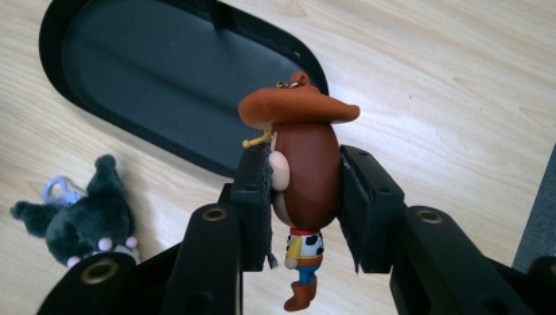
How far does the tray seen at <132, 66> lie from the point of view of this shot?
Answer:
30.9 cm
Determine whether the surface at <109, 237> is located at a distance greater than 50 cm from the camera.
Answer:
no
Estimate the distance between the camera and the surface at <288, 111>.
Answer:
8.8 cm
